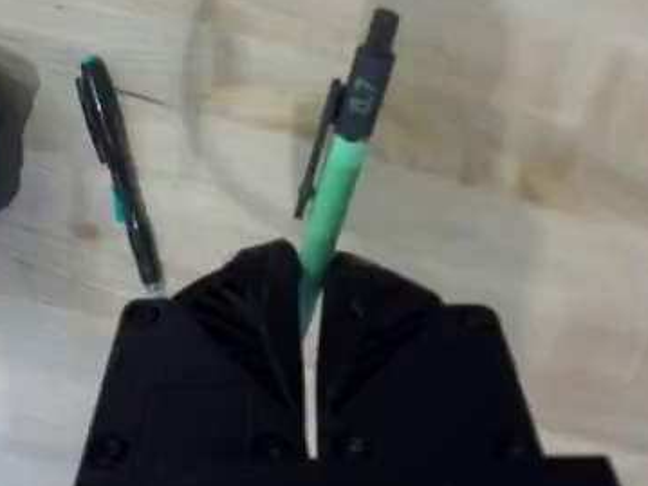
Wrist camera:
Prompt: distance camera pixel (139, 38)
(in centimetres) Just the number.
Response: 33.8

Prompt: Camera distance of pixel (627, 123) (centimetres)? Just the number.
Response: 36.0

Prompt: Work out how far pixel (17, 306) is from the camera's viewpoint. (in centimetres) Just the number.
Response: 39.1

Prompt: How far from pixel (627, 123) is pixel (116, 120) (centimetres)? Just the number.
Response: 27.5

